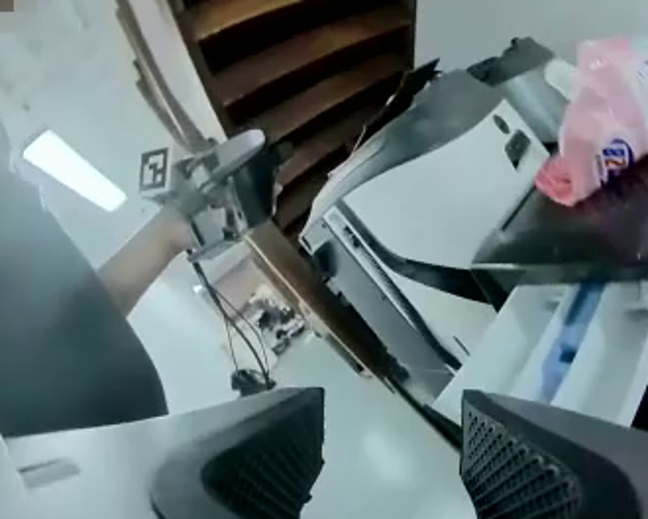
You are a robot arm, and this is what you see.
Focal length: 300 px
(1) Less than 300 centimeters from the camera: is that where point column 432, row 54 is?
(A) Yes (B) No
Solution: A
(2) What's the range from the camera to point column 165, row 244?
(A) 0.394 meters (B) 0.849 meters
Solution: A
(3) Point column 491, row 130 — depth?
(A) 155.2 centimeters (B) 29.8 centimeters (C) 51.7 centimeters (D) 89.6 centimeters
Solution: C
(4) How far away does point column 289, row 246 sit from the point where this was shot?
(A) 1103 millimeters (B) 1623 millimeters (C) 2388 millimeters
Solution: B
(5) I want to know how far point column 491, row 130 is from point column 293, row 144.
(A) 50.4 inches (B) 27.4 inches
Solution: A
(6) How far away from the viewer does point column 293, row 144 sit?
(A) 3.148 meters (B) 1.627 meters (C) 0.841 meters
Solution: B
